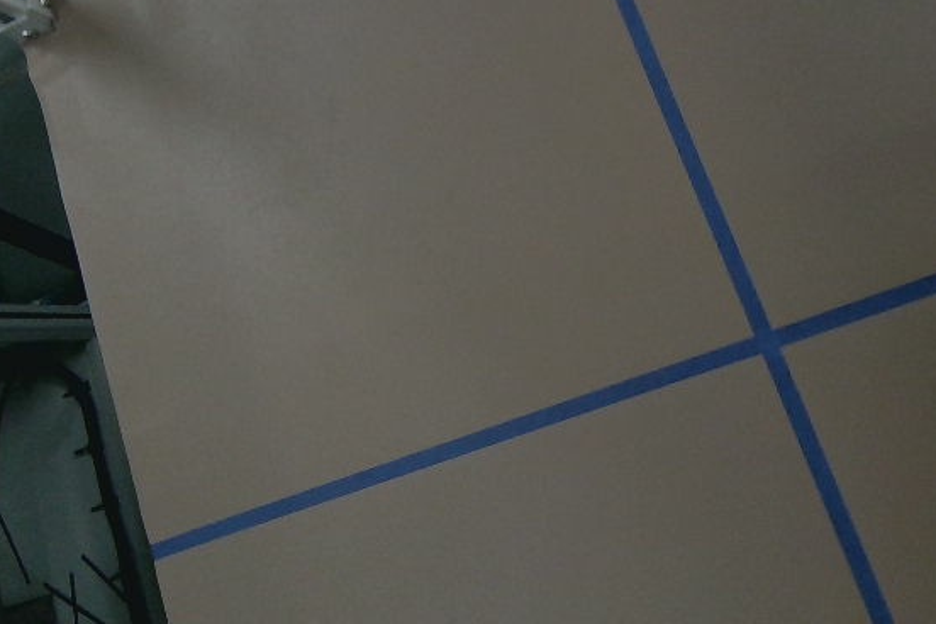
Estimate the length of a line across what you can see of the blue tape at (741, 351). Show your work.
True size ≈ 39.7 cm
Edges: (154, 551), (755, 346)
Apparent size = sqrt((755 - 154)^2 + (551 - 346)^2) = 635 px
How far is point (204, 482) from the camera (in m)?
0.499
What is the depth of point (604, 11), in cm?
47.3
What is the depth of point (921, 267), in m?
0.415
